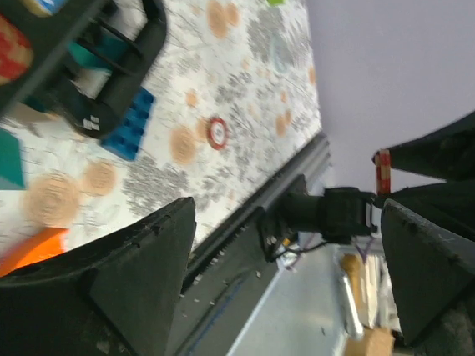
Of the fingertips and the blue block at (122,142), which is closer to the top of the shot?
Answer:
The blue block at (122,142) is nearer the top of the shot than the fingertips.
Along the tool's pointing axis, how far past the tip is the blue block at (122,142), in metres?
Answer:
About 0.112 metres.
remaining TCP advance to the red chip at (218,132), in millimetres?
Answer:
Approx. 222 millimetres.
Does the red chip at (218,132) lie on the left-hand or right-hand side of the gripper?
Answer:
Left, that's it.
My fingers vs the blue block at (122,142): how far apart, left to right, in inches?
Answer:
About 5.2 inches to the left.
